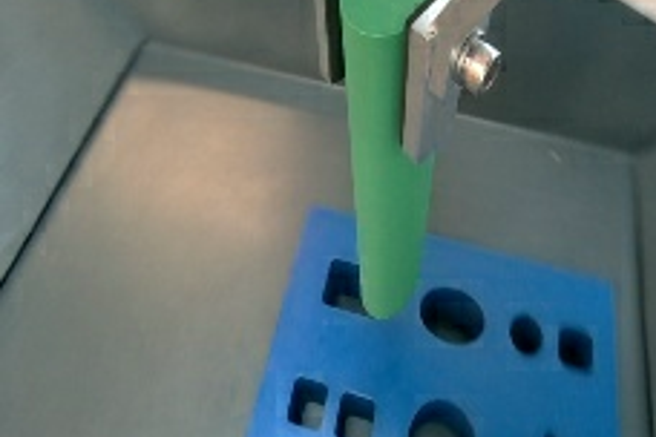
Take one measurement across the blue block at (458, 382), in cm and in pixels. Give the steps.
Actual span ≈ 23.3 cm
Opposite edges: (263, 382), (614, 382)
Span in the image = 614 - 263 = 351 px
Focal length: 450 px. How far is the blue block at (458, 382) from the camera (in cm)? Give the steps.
Depth = focal length · actual span / span in the image = 450 · 23.3 / 351 = 29.9 cm
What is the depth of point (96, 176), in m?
0.44
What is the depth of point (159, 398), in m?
0.35
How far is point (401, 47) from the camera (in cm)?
11.9
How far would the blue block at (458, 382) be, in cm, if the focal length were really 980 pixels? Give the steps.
Depth = focal length · actual span / span in the image = 980 · 23.3 / 351 = 65.1 cm
